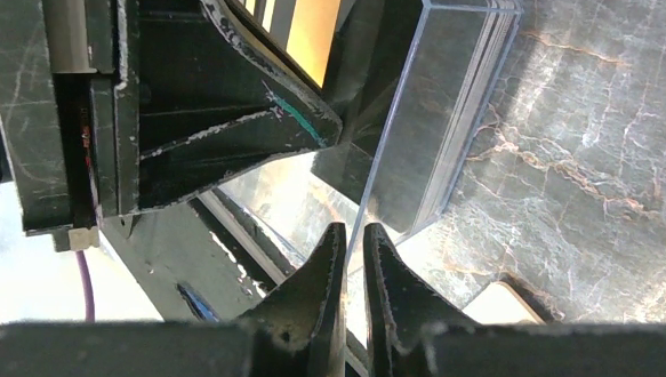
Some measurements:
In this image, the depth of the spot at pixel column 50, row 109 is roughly 0.103 m.
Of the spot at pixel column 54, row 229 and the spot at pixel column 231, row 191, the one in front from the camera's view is the spot at pixel column 54, row 229.
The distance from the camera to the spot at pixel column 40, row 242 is 0.559 m.
